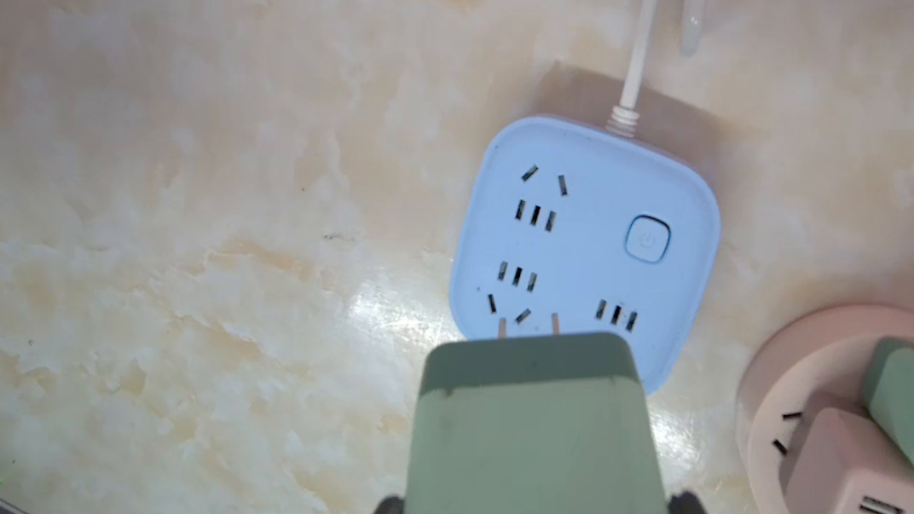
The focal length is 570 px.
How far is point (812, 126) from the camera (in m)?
0.229
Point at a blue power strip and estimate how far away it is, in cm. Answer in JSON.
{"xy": [592, 232], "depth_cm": 22.2}
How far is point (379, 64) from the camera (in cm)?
26.0
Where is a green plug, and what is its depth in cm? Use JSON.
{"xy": [531, 436], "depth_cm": 9.1}
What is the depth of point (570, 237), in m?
0.224
